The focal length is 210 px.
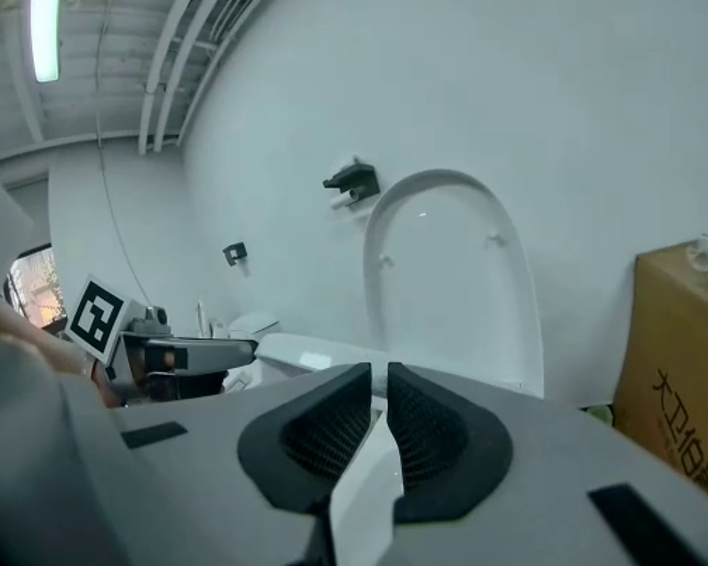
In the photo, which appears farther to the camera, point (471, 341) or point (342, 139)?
point (342, 139)

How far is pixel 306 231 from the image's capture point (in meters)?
0.97

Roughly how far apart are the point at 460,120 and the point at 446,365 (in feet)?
2.17

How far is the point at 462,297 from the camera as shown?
1.374 ft

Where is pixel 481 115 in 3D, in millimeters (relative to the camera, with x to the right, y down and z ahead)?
(338, -453, 413)

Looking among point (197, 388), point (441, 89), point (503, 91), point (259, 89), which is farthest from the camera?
point (259, 89)

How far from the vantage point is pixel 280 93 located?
2.599ft

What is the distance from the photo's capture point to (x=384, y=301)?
537 mm

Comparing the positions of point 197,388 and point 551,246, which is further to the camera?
point 551,246

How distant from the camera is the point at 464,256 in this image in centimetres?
40.2

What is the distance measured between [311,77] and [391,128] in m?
0.49

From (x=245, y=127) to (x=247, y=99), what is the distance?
175 mm

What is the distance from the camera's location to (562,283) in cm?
43.5

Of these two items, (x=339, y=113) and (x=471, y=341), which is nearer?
(x=471, y=341)

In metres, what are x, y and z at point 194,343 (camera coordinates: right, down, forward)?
(-0.142, 0.056, 0.168)

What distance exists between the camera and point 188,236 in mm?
1937

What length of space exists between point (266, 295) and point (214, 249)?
0.87 metres

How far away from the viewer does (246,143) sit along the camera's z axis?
1.06 m

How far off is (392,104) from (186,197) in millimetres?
2439

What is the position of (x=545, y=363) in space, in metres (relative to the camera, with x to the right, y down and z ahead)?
(0.620, 0.284, 0.526)

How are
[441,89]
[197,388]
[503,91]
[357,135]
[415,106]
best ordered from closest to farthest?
1. [197,388]
2. [503,91]
3. [441,89]
4. [415,106]
5. [357,135]

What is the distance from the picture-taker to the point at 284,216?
1.03m

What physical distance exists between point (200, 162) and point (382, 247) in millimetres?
2035
